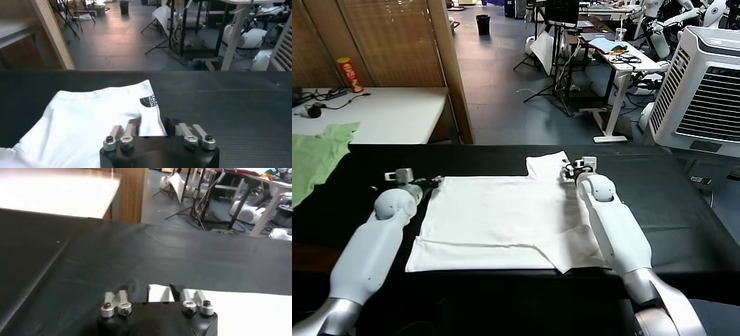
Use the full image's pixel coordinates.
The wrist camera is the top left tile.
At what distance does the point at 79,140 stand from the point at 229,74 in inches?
11.28

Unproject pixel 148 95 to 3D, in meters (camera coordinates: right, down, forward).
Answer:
(0.003, 0.017, 0.264)

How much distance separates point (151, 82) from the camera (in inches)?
10.93

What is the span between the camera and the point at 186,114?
8.74 inches

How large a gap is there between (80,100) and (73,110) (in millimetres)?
21

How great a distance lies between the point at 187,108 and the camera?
229mm

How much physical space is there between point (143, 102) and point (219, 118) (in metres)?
0.123

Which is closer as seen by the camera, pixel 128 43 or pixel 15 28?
pixel 15 28

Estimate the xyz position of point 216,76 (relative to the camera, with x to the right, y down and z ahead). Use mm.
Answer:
(134, -19, 286)

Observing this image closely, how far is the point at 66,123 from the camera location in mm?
242

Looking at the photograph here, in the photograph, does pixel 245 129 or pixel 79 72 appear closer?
pixel 245 129

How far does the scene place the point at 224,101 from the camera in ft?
0.777

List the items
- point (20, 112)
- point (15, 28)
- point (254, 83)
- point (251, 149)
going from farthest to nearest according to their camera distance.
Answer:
1. point (15, 28)
2. point (254, 83)
3. point (20, 112)
4. point (251, 149)

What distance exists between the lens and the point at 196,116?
21.7 centimetres

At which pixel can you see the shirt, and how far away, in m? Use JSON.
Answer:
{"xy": [92, 124], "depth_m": 0.250}

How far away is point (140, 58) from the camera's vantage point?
6.630ft

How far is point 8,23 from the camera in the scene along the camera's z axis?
28.52 inches

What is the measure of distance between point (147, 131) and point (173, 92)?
80 millimetres
